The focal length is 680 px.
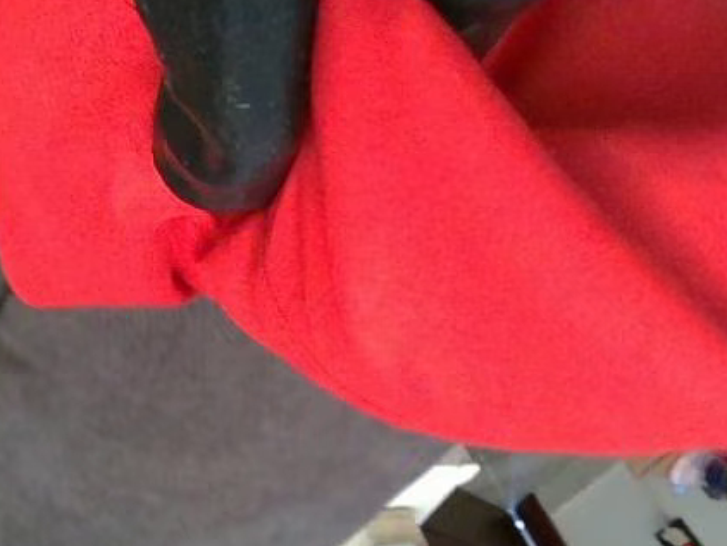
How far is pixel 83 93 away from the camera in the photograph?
9.2 centimetres

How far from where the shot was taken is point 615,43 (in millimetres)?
88

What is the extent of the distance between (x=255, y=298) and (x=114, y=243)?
1.40 inches

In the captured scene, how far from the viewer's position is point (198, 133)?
0.226ft

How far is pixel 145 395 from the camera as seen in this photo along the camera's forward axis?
1.118ft

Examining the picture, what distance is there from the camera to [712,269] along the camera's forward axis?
0.224 ft

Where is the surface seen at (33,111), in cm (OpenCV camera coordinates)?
(-4.8, -2.4, 9.4)

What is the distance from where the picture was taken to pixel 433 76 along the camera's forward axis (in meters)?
0.06

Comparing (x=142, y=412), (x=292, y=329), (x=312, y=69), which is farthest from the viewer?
(x=142, y=412)

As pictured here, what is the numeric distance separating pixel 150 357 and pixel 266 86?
293mm

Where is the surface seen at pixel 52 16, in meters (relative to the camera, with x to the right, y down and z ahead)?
(-0.042, -0.035, 0.087)

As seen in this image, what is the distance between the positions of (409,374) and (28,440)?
0.37 m

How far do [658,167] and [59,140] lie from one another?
79 millimetres

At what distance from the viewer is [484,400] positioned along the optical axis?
0.230ft

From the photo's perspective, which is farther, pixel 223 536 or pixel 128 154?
pixel 223 536

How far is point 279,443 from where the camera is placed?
36.1 cm

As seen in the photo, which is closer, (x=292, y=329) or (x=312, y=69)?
(x=312, y=69)

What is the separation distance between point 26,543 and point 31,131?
0.39m

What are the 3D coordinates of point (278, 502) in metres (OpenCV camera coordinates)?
(-0.049, 0.129, 0.390)

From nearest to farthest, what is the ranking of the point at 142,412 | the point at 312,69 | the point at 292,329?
the point at 312,69 < the point at 292,329 < the point at 142,412

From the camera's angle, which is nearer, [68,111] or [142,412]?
[68,111]

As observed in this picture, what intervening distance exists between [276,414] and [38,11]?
0.28 metres

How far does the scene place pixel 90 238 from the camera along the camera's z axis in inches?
4.41
